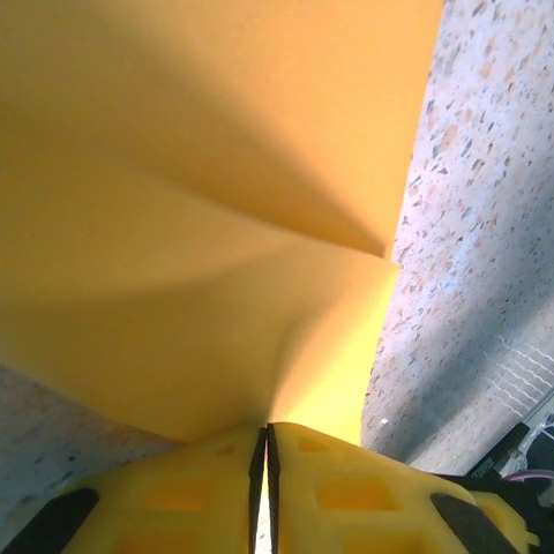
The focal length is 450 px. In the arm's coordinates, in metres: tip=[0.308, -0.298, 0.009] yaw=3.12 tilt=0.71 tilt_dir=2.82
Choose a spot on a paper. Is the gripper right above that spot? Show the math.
Paper: pixel (176, 230)
Going straight down, the gripper lands at: (257, 435)
Error right in the image ≈ -0.013 m
Error up in the image ≈ 0.056 m
Image right, in the arm's axes = (cos(yaw), sin(yaw)) = (cos(3.12), sin(3.12)) = (-1.000, 0.022)
Image up, in the arm's axes = (-sin(yaw), cos(yaw)) = (-0.022, -1.000)
Move = error right × image right + error up × image up = -0.013 × (-1.000, 0.022) + 0.056 × (-0.022, -1.000) = (0.012, -0.056) m
New position = tip + move = (0.308, -0.298) + (0.012, -0.056) = (0.320, -0.354) m
Length of the move = √(0.012² + (-0.056)²) = 0.057 m
Lined up (within 0.02 m)? 0.057 ≥ 0.02, so no
